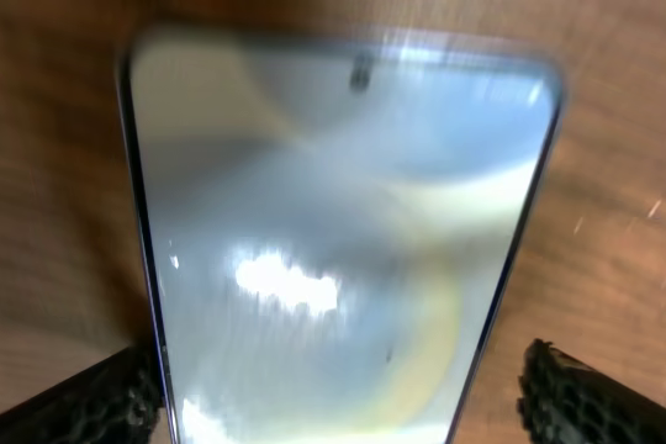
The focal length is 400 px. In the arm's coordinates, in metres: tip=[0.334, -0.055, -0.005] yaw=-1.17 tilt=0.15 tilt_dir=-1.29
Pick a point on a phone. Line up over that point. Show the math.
Phone: at (338, 158)
Going straight down, the gripper lands at: (340, 355)
Gap right in the image ~ -0.001 m
Gap up in the image ~ 0.049 m
Image right, in the arm's axes = (cos(yaw), sin(yaw)) = (cos(-1.17), sin(-1.17)) = (0.390, -0.921)
Image up, in the arm's axes = (-sin(yaw), cos(yaw)) = (0.921, 0.390)
Move = gap right * image right + gap up * image up = -0.001 * (0.390, -0.921) + 0.049 * (0.921, 0.390) = (0.045, 0.020) m
New position = tip + move = (0.334, -0.055) + (0.045, 0.020) = (0.379, -0.035) m
Length of the move = sqrt(0.045**2 + 0.020**2) = 0.049 m
Lined up to begin with (within 0.02 m)? 0.049 >= 0.02, so no
